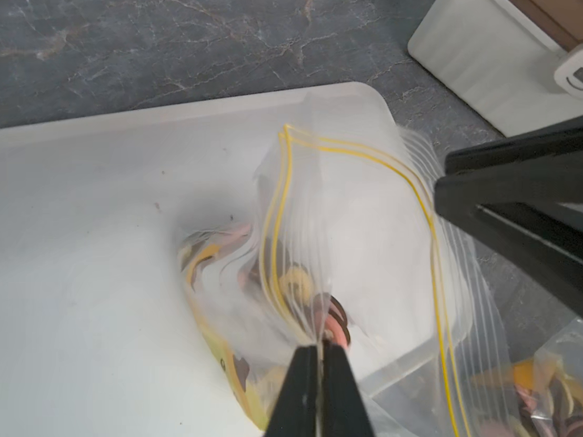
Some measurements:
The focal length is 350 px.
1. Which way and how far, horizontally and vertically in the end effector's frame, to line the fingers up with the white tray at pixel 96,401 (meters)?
0.14 left / 0.15 down
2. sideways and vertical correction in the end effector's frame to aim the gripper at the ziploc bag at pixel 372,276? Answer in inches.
2 right / 6 down
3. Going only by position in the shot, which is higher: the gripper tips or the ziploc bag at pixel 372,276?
the ziploc bag at pixel 372,276
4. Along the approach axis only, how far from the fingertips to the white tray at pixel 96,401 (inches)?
3
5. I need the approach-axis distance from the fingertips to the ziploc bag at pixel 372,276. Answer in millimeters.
190
